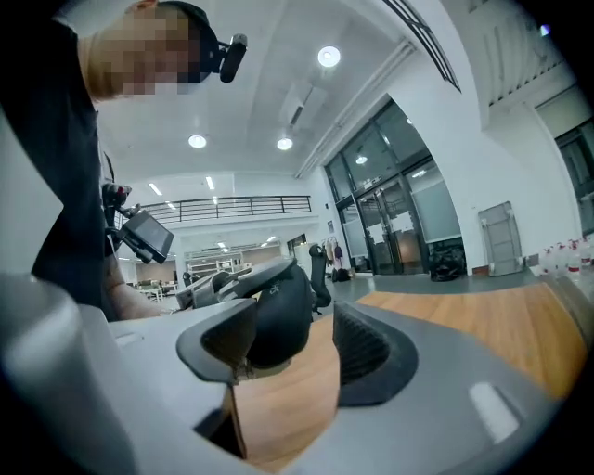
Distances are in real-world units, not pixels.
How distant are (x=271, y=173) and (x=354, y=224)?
11.392ft

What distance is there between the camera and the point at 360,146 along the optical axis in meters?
3.453

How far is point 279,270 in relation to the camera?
0.151 meters

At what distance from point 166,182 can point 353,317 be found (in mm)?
5391

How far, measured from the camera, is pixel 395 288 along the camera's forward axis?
2257 mm

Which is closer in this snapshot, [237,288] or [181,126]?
[237,288]

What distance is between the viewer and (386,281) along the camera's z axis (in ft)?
9.082

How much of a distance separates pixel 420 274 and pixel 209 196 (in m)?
6.449

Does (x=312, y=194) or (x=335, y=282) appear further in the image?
(x=312, y=194)

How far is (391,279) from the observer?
2762mm

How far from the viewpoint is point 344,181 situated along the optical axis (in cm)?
419.1

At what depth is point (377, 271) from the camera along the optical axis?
341.8 centimetres

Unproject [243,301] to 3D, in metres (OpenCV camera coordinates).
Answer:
(-0.035, 0.049, 0.093)

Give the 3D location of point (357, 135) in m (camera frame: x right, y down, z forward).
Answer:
(1.894, -2.852, 3.439)

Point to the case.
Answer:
(277, 315)

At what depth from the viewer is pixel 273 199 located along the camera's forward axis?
190.01 inches

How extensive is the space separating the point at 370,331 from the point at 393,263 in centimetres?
388.4

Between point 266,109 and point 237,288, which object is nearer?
point 237,288
